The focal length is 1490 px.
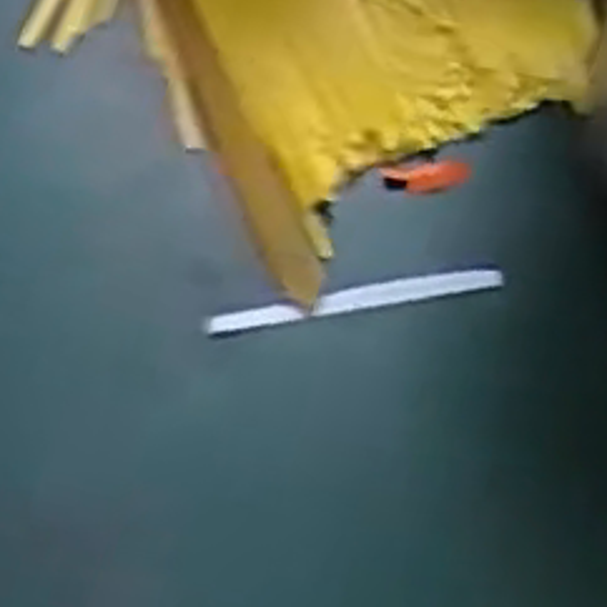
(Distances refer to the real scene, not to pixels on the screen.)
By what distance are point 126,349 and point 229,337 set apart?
0.119 feet

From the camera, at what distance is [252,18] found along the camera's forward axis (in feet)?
1.943

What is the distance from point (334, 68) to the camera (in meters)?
0.582

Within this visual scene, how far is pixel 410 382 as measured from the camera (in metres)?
0.543

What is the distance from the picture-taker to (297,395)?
541mm

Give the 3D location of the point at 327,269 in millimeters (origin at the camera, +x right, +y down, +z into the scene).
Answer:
(9, -13, 562)

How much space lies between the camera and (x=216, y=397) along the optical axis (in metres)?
0.539

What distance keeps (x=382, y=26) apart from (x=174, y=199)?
0.110m

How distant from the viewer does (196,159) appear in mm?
579

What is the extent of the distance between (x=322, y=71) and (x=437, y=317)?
0.108 meters

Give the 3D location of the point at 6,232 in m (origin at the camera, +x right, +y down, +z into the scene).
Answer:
(-0.109, -0.027, 0.564)

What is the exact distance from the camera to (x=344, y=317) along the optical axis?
21.72 inches

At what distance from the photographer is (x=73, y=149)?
58.1 cm

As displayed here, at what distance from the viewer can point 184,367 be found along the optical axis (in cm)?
54.3

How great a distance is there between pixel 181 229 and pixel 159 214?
11 mm

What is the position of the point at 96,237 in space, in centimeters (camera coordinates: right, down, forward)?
(-7.6, -2.5, 56.6)
